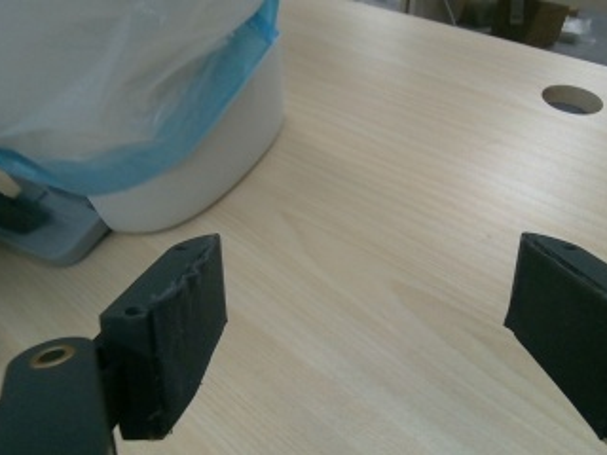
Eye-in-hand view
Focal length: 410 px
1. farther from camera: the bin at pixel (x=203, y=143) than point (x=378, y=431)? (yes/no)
yes
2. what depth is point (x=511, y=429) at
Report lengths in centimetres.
around 17.5 centimetres
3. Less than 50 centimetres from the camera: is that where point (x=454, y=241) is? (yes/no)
yes
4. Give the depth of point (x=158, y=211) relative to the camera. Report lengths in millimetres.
around 252 millimetres
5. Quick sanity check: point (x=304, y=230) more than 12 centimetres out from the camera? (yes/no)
yes
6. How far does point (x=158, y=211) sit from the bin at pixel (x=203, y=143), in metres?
around 0.050 metres
